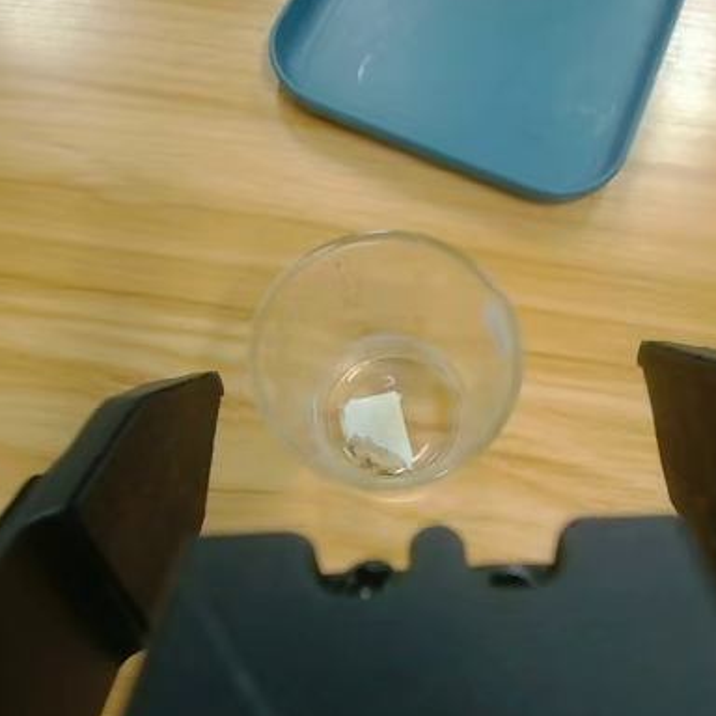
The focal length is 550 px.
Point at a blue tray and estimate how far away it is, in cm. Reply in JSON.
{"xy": [498, 53], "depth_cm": 26.8}
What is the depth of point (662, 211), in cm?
25.6
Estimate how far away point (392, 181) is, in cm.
25.3
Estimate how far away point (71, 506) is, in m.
0.075
